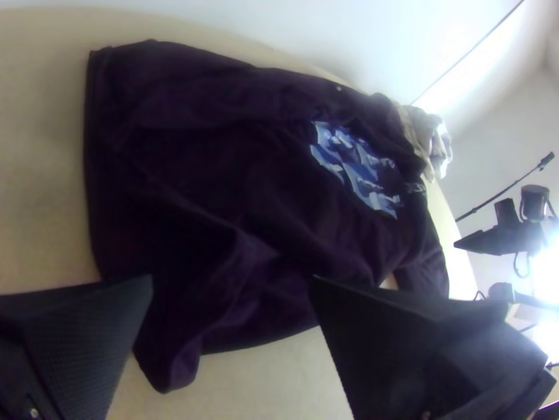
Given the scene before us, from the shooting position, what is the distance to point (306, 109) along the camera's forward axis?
37.3cm

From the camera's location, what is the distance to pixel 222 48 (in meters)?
0.374

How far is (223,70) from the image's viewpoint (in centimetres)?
29.5

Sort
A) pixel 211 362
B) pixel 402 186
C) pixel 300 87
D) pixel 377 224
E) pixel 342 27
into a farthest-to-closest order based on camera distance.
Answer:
pixel 342 27
pixel 402 186
pixel 300 87
pixel 377 224
pixel 211 362

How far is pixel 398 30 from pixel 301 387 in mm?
956

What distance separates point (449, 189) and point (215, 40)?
192.5 cm

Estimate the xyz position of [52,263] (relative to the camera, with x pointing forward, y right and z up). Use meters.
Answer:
(0.123, -0.142, -0.034)

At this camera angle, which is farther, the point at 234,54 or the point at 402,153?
the point at 402,153

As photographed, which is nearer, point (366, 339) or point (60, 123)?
point (366, 339)

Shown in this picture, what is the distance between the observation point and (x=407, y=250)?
1.083 feet

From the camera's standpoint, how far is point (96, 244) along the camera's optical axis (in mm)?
144

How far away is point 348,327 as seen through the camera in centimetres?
8.2

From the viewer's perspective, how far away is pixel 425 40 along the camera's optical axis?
734 millimetres

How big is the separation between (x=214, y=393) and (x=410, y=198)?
0.428 metres

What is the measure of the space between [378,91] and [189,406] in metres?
1.122

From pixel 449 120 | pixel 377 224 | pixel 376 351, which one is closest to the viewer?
pixel 376 351

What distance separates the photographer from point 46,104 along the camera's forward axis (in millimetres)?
159

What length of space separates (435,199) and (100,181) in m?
0.786

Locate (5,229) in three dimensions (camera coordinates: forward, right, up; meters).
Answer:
(0.106, -0.179, -0.012)

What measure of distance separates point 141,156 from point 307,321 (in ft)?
0.625

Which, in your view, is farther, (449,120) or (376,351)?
(449,120)

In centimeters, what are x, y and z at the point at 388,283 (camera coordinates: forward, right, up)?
(32.7, 14.8, -9.5)

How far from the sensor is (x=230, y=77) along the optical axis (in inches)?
11.36
